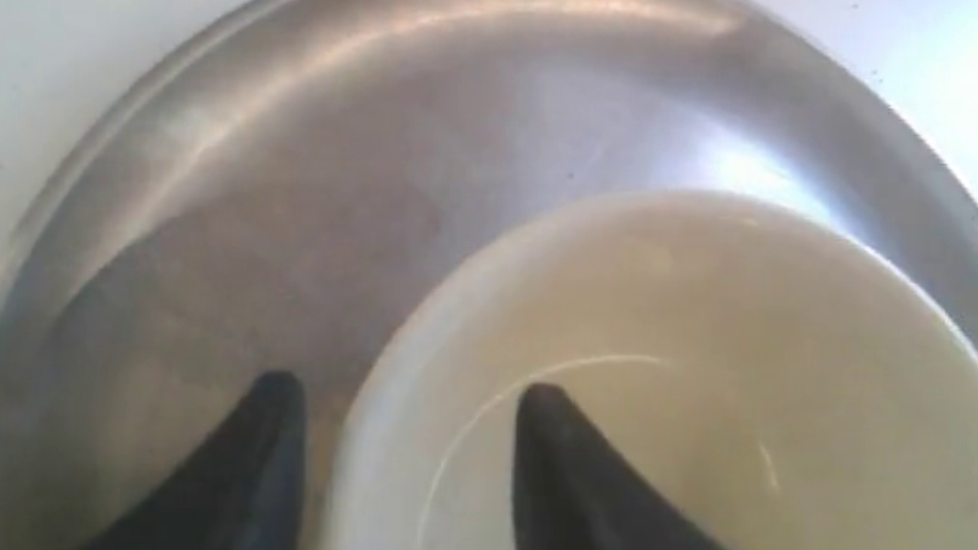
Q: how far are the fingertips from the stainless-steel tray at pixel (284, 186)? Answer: The separation between the fingertips and the stainless-steel tray at pixel (284, 186) measures 0.087 m.
